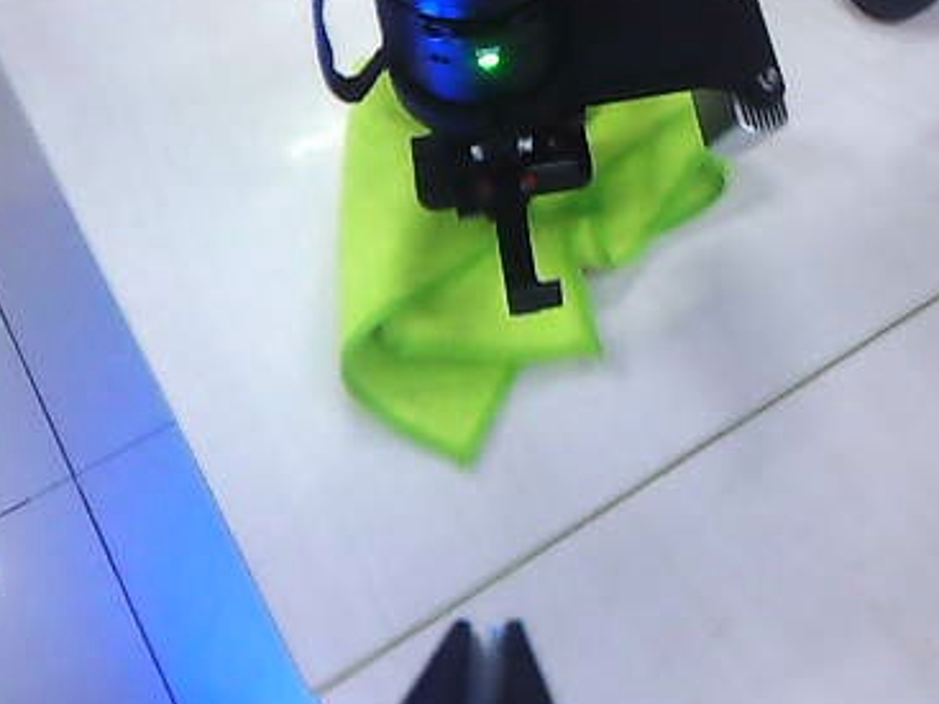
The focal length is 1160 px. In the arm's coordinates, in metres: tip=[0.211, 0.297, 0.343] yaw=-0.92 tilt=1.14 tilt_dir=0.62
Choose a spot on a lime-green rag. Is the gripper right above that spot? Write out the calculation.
Lime-green rag: at (433, 352)
Where the gripper would land: below the image
Offset right in the image ≈ -0.035 m
Offset up in the image ≈ 0.162 m
Image right, in the arm's axes = (cos(yaw), sin(yaw)) = (cos(-0.92), sin(-0.92)) = (0.606, -0.796)
Image up, in the arm's axes = (-sin(yaw), cos(yaw)) = (0.796, 0.606)
Move = offset right * image right + offset up * image up = -0.035 * (0.606, -0.796) + 0.162 * (0.796, 0.606) = (0.108, 0.126) m
New position = tip + move = (0.211, 0.297) + (0.108, 0.126) = (0.319, 0.423) m
Distance to move = sqrt(0.108^2 + 0.126^2) = 0.166 m
Lined up (within 0.02 m)? 0.166 >= 0.02, so no
